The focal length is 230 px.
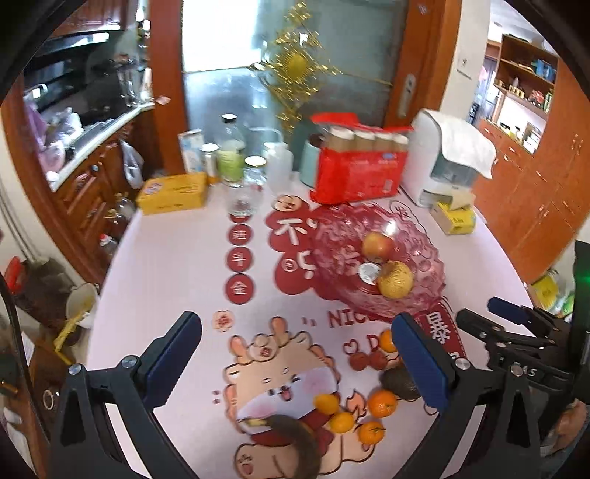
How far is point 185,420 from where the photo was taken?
9.22 inches

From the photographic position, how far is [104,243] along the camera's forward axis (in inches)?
40.73

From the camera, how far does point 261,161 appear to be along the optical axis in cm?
57.7

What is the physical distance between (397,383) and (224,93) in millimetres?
746

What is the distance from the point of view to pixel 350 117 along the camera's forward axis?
0.457m

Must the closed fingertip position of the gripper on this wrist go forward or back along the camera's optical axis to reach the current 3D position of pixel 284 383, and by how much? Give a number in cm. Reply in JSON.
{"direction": "forward", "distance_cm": 16.4}

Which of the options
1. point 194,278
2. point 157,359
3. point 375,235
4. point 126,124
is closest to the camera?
point 157,359

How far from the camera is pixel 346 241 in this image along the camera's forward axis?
480 mm

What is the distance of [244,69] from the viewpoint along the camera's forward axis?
448 mm

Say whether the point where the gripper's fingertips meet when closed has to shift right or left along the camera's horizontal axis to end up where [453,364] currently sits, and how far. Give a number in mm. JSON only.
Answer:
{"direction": "right", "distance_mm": 61}

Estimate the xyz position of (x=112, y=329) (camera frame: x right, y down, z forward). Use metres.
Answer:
(-0.338, 0.148, 0.302)

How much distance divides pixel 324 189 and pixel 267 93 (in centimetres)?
32.0

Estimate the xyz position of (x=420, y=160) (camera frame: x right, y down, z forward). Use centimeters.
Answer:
(36.4, -25.7, 54.4)

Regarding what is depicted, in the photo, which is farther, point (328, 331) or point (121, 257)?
point (121, 257)

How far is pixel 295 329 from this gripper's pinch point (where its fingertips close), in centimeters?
24.4

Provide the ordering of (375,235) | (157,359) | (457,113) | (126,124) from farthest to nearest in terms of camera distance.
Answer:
1. (126,124)
2. (457,113)
3. (375,235)
4. (157,359)

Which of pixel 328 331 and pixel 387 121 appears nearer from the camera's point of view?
pixel 328 331

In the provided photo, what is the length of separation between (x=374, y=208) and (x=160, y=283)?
473mm

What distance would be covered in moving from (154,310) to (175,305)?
4.4 centimetres

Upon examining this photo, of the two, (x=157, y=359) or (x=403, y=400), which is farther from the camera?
(x=403, y=400)

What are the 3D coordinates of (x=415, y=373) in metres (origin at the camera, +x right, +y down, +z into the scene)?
(0.052, 0.053, 0.076)

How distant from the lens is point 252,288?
1.312 feet

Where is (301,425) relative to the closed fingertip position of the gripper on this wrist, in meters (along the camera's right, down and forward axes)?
(0.011, 0.199, 0.105)

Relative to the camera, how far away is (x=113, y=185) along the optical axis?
117.6 cm

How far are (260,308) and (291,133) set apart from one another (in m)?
0.511

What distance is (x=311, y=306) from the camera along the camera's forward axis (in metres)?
0.387

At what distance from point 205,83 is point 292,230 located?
0.473 meters
